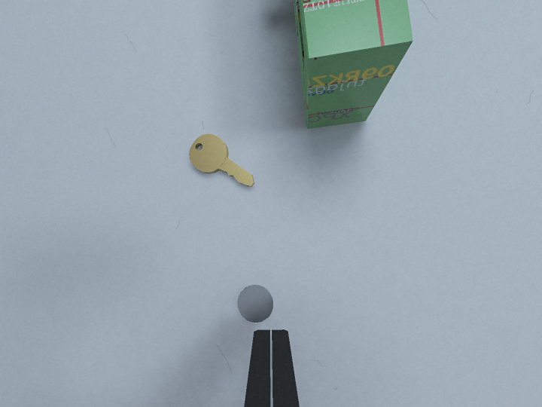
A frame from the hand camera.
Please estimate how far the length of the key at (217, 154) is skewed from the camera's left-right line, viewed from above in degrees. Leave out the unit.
26
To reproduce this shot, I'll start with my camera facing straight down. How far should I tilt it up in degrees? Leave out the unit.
9
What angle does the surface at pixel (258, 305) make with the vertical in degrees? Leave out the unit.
90
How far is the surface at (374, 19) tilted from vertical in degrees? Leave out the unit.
90
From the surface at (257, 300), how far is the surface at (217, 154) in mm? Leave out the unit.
77
